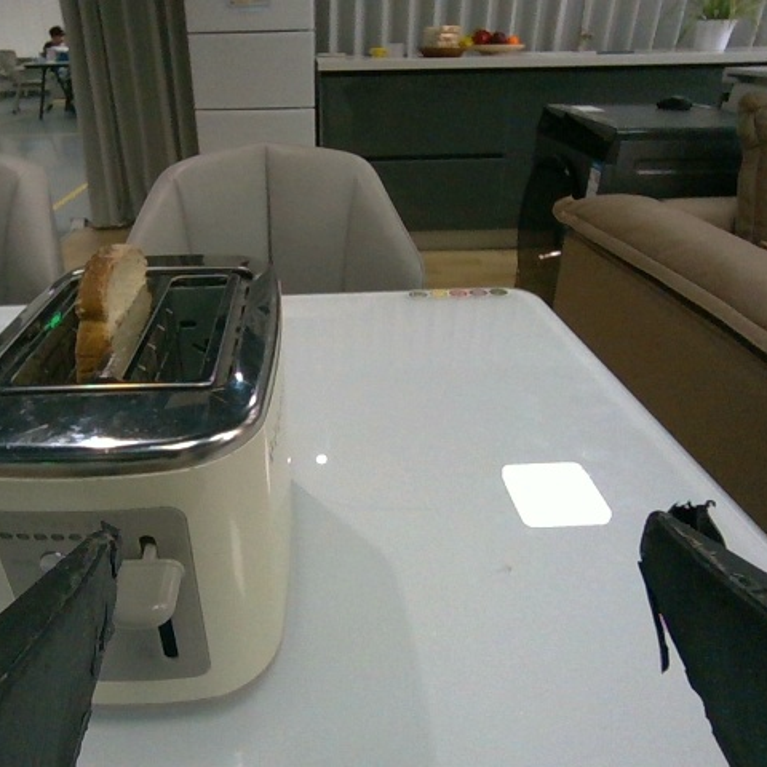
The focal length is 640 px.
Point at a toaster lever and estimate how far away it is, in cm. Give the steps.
Position in the image: (155, 584)
Edges: (145, 630), (154, 544)
Span in pixels = √((154 - 145)² + (630 - 544)²) = 86 px
Actual span ≈ 3.5 cm
Depth = focal length · actual span / span in pixels = 640 · 3.5 / 86 = 26.0 cm
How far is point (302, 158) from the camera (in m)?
1.033
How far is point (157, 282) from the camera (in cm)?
41.9
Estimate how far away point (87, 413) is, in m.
0.267
